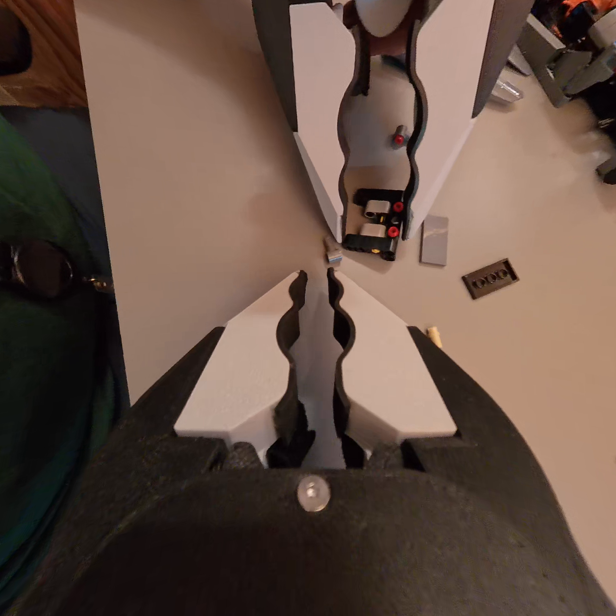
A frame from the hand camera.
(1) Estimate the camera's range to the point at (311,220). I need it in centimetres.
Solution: 17.4
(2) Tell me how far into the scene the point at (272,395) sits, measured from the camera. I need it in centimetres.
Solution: 7.2
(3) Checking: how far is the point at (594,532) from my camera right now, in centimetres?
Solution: 14.7
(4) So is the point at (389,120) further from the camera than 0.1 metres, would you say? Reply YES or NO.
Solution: YES
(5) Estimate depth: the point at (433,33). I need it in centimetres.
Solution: 9.8
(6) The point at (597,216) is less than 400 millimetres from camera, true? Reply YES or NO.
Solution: YES
